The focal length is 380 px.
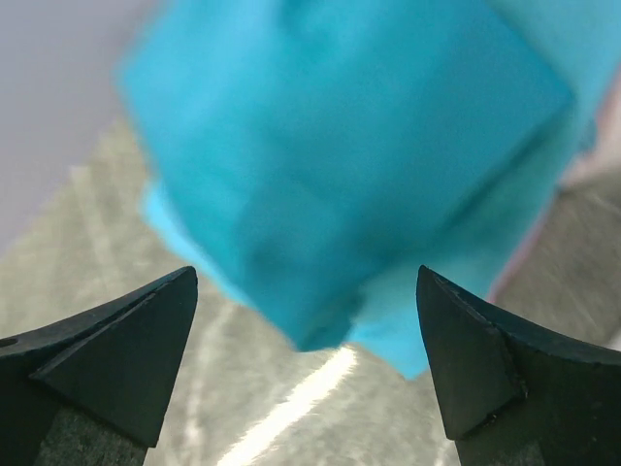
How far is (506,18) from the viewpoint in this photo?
0.470ft

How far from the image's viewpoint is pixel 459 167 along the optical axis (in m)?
0.160

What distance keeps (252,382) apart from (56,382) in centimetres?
22.3

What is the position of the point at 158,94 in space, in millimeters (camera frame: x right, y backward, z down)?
(-92, -217, -78)

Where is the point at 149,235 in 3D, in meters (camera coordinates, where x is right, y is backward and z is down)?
(-0.147, -0.331, 0.004)

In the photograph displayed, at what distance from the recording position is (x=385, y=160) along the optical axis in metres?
0.165

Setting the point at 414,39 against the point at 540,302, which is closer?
the point at 414,39

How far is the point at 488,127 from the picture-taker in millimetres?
153

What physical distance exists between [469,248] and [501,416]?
0.351 ft

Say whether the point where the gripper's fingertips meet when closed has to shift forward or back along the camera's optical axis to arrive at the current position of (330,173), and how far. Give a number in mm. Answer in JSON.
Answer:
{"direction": "forward", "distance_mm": 25}

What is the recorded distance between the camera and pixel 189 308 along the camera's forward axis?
0.469 feet

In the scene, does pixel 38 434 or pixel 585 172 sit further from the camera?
pixel 585 172

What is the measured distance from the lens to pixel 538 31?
0.141 meters

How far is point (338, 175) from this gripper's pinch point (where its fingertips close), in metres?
0.052

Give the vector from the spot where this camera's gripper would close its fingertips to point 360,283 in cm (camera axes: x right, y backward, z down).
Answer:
(2.6, -3.7, 0.7)

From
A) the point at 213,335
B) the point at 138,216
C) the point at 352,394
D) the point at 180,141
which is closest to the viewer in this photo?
the point at 180,141

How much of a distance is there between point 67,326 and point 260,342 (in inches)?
8.00

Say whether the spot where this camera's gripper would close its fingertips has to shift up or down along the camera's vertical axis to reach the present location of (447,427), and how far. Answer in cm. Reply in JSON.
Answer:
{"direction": "down", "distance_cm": 4.0}

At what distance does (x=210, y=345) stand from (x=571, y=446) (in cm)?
27.1

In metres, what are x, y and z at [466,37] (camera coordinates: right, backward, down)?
(0.058, -0.148, -0.076)

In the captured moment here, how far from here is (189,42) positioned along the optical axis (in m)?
0.208

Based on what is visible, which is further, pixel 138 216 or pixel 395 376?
pixel 138 216

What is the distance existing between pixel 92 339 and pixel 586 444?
95 millimetres

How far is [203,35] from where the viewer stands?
0.666 ft

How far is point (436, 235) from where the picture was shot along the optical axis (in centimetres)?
17.3

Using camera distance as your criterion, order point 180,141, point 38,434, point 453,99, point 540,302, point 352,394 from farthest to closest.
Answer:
1. point 352,394
2. point 540,302
3. point 180,141
4. point 453,99
5. point 38,434

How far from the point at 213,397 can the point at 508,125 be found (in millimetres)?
266
